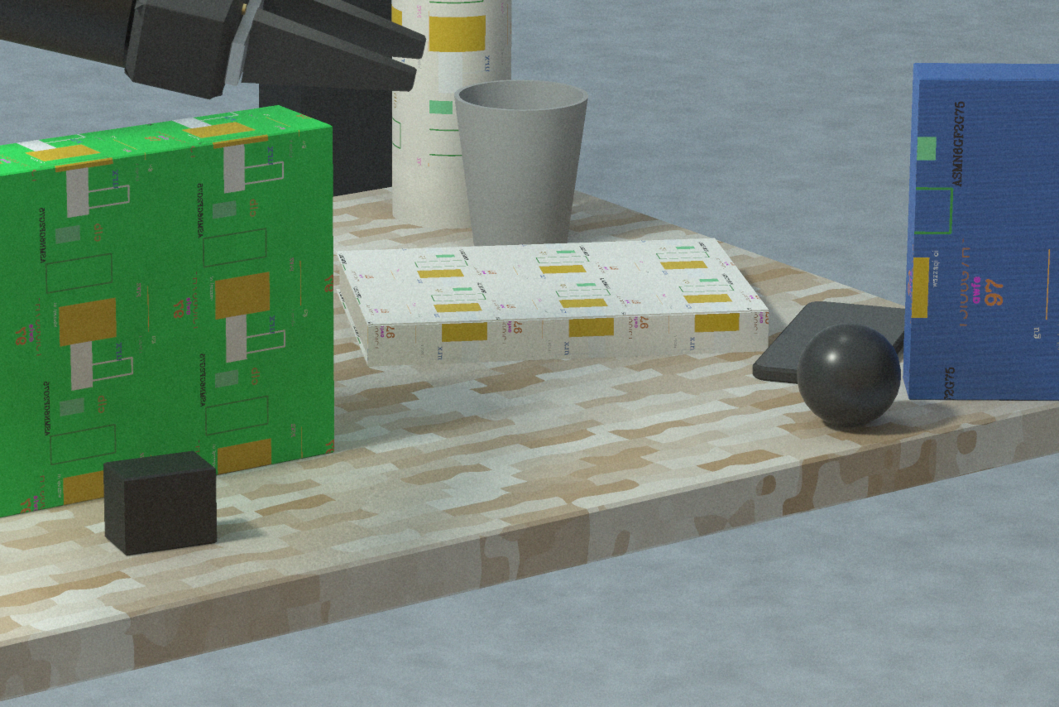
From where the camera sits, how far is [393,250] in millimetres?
2622

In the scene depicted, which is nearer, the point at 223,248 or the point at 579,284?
the point at 223,248

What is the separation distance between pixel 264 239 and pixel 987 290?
0.416 metres

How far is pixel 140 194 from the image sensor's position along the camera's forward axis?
2216mm

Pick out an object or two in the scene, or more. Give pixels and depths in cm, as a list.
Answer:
- block [160,502]: 216.1 cm
- cup [520,158]: 267.7 cm

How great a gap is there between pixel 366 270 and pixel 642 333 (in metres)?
0.185

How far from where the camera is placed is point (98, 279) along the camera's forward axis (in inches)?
87.17

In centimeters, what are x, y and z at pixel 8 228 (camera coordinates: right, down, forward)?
(-26.1, -6.2, 217.8)

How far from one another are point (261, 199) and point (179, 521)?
0.621 feet

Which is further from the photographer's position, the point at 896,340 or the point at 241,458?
the point at 896,340

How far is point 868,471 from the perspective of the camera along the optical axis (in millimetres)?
2345

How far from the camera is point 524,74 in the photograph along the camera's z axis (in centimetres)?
648.9

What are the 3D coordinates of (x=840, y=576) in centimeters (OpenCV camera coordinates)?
(31.2, 22.4, 436.7)

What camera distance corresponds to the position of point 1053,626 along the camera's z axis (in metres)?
4.233

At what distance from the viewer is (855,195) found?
229.10 inches

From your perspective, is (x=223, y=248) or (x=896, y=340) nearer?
(x=223, y=248)

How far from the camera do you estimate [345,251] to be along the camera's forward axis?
2619mm

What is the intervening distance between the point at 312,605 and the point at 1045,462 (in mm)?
2664
